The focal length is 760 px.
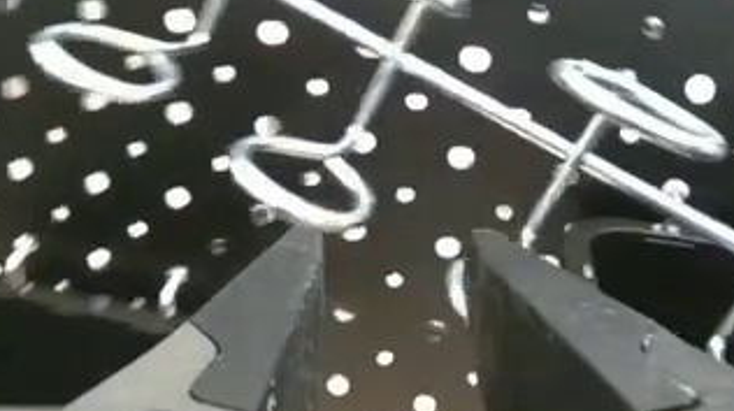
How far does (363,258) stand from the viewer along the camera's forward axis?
22.3 cm

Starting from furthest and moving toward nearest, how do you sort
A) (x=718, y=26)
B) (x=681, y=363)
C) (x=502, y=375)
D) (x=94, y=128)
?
(x=94, y=128) > (x=718, y=26) > (x=502, y=375) > (x=681, y=363)

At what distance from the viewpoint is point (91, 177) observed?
233 millimetres

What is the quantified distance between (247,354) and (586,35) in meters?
0.14

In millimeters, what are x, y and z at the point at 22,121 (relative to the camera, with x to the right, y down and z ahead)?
(-109, -26, 229)

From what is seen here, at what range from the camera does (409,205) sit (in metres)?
0.21

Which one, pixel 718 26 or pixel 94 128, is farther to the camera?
pixel 94 128

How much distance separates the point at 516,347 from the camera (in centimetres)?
8.7

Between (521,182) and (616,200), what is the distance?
0.02m

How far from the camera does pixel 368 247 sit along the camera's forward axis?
221mm

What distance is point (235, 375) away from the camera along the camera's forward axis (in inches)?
2.49

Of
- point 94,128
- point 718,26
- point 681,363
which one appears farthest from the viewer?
point 94,128

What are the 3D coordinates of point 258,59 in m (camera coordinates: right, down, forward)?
(-0.030, -0.041, 0.205)

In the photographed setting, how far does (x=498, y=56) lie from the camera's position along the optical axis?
0.19 metres

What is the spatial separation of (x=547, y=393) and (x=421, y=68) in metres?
0.13

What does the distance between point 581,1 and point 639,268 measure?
2.72 inches

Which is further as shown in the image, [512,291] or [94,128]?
[94,128]

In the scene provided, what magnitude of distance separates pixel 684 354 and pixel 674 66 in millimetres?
126

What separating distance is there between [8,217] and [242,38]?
0.353 ft

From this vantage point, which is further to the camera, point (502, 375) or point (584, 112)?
point (584, 112)

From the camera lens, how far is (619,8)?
0.18 m

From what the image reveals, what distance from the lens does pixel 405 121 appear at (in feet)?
0.66

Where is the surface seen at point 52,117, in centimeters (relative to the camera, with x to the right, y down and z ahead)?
(-9.9, -2.8, 22.7)
